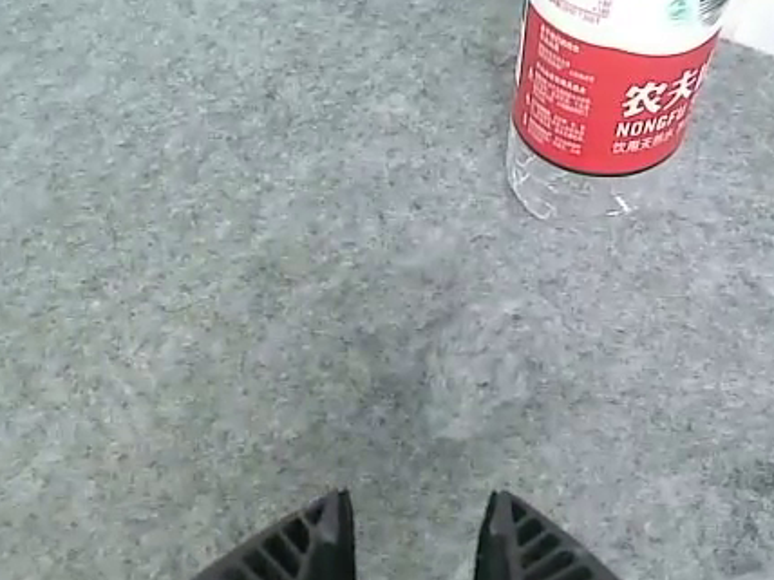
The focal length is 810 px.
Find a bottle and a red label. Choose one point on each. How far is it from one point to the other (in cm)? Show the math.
Bottle: at (572, 187), depth ≈ 28.7 cm
Red label: at (615, 94), depth ≈ 24.8 cm
Offset across the image ≈ 1.9 cm
Depth offset = 28.7 - 24.8 = 3.9 cm
Total distance = √(offset across the image² + depth offset²) = √(1.9² + 3.9²) = 4.3 cm
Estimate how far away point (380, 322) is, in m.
0.296
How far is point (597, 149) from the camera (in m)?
0.266
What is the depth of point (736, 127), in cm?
33.7
